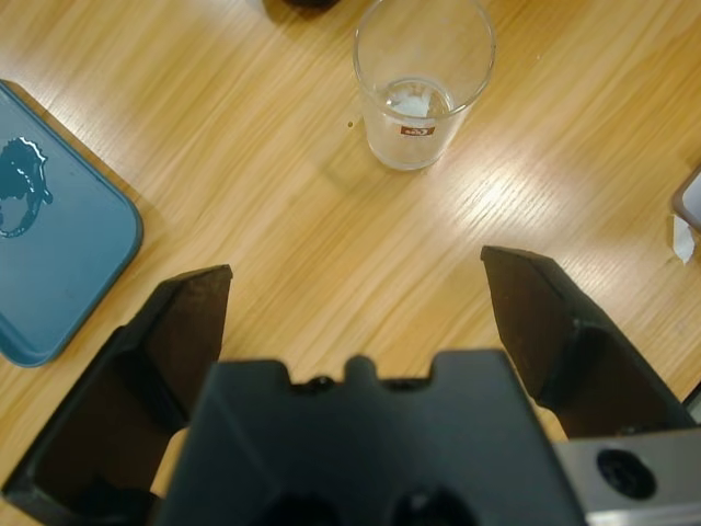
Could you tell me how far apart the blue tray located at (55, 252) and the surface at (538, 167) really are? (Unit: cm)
approx. 39.0 cm

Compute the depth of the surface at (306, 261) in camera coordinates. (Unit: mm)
approx. 255 mm

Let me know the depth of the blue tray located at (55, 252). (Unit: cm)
approx. 26.5 cm

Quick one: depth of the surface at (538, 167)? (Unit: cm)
approx. 24.1 cm

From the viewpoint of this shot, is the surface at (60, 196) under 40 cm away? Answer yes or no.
yes

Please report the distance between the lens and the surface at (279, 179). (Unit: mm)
approx. 254 mm

